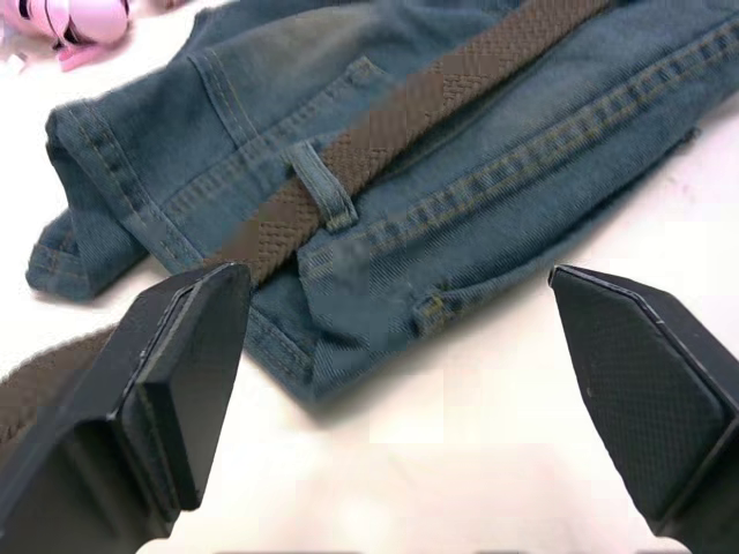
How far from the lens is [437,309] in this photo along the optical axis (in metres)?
0.16

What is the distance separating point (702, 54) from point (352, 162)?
15.7 cm

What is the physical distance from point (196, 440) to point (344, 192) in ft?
0.46

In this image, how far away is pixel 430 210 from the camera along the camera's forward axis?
186 mm

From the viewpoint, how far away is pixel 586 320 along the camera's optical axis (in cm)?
8.7

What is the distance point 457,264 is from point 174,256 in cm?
13.2

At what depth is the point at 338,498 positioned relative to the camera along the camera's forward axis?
14.7 centimetres

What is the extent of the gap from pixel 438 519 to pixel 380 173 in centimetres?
13.5

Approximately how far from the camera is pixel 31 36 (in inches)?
16.44

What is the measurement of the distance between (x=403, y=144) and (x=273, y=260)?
75mm

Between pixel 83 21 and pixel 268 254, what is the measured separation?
0.33m

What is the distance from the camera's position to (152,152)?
0.22 m

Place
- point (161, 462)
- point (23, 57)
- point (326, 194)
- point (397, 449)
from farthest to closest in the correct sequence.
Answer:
point (23, 57), point (326, 194), point (397, 449), point (161, 462)

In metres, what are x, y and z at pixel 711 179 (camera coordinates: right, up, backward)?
(0.141, 0.038, -0.177)

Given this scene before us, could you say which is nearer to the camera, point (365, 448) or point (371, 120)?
point (365, 448)

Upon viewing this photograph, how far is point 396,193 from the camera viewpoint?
19.3 cm

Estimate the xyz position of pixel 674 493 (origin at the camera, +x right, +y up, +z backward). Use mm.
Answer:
(45, -32, -63)

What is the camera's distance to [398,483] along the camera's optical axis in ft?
0.47

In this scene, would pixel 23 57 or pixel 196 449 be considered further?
pixel 23 57

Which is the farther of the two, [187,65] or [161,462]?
[187,65]

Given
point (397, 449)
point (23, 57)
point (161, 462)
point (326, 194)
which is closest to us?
point (161, 462)

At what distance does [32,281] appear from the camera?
23.8 cm

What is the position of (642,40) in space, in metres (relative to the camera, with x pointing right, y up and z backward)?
(0.124, 0.103, -0.195)
